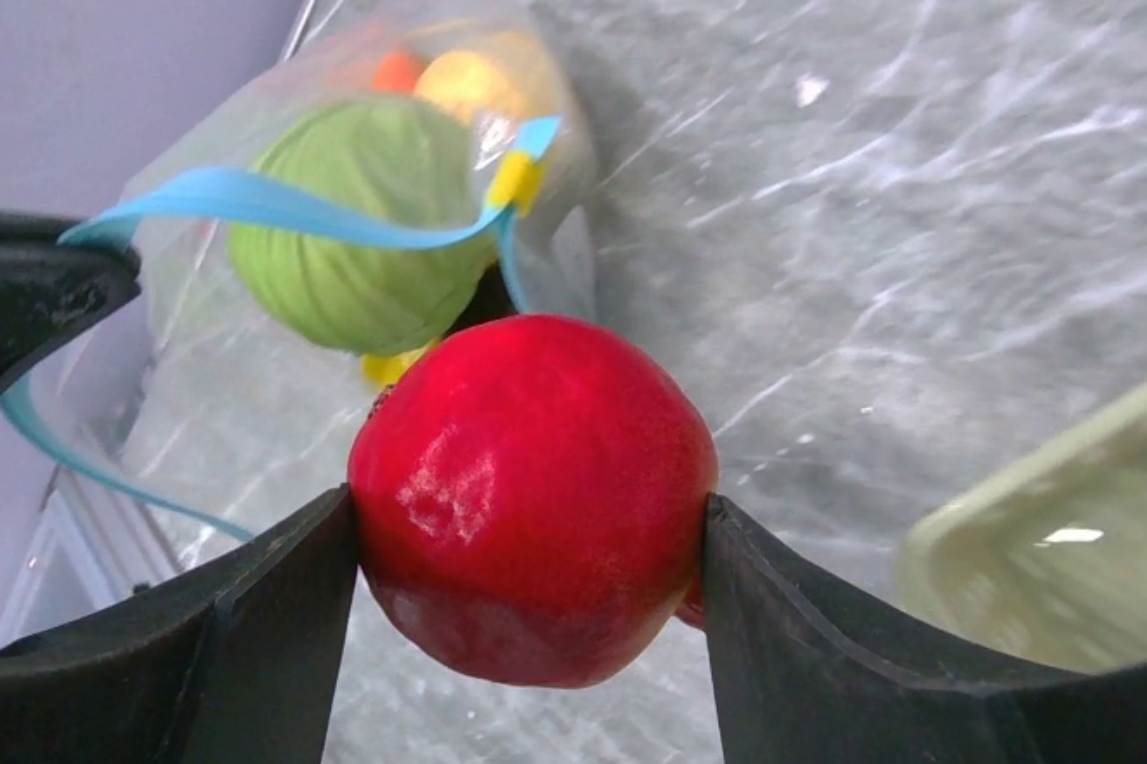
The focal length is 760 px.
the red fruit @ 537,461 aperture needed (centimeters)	6
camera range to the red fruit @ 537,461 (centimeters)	12
